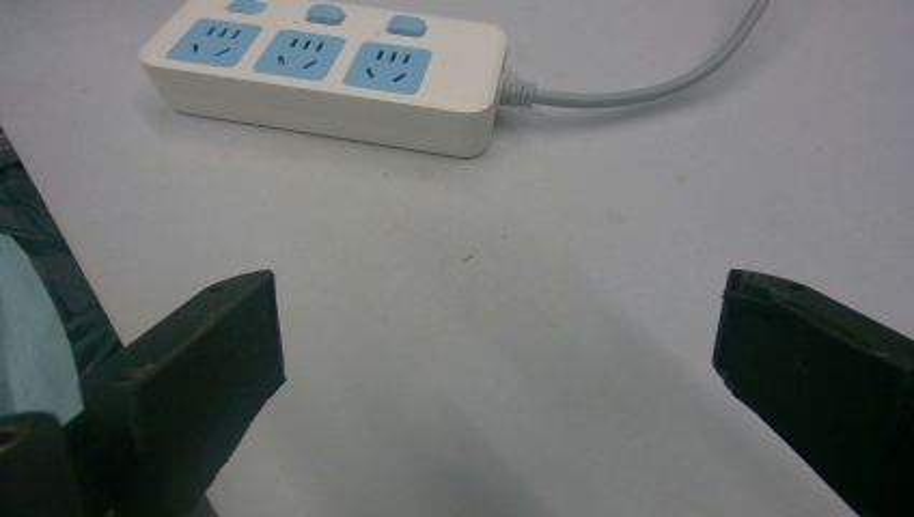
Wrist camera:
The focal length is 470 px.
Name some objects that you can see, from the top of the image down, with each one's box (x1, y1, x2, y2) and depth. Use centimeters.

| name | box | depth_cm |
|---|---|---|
| white power strip | [140, 0, 507, 157] | 20.8 |
| light blue fabric | [0, 235, 82, 422] | 15.5 |

